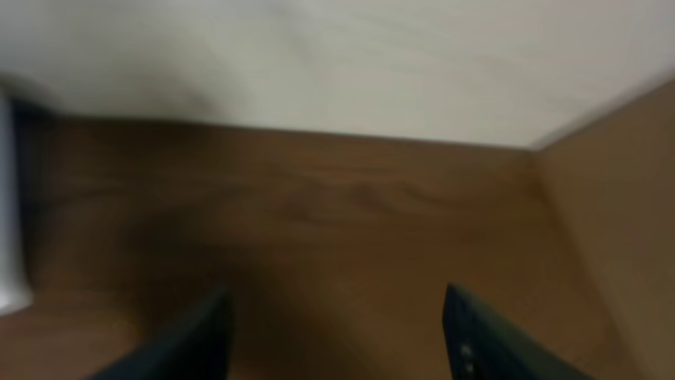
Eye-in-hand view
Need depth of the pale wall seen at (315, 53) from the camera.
Roughly 11.0 in.
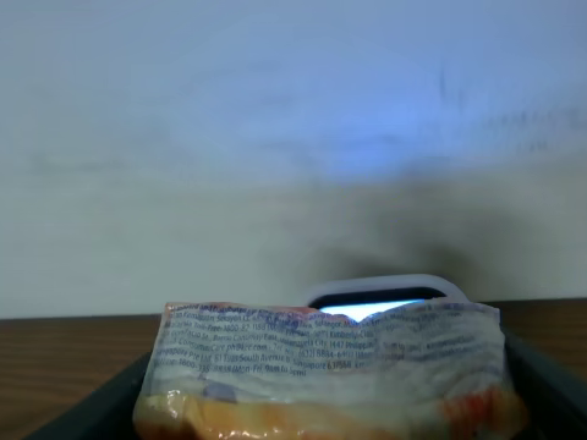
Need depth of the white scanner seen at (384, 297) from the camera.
Roughly 7.3 in.
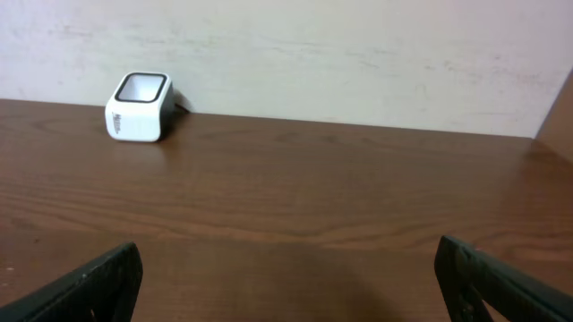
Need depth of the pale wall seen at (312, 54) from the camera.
Roughly 21.2 in.
